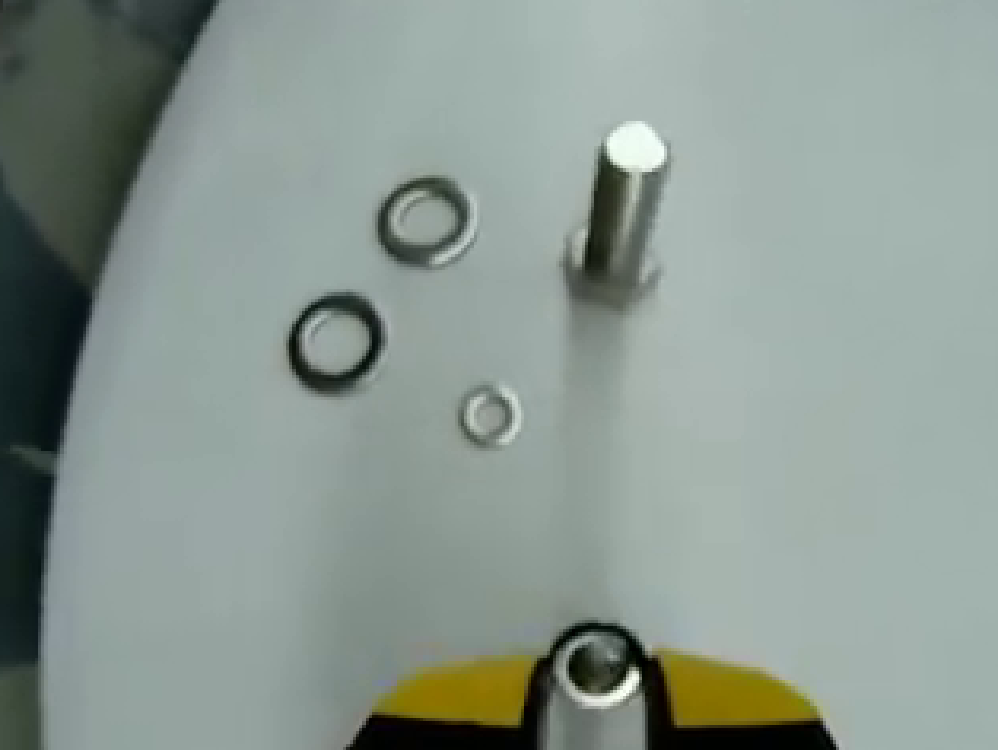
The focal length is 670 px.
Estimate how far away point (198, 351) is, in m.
0.208
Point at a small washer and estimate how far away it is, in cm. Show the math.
Position in the image: (433, 189)
Edge pixels: (379, 222), (475, 222)
Apparent size = 475 - 379 = 96 px
Real size ~ 3.4 cm
Distance from the camera = focal length * real size / apparent size = 670 * 3.4 / 96 = 23.7 cm
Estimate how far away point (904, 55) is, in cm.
27.5
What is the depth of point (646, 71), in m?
0.258
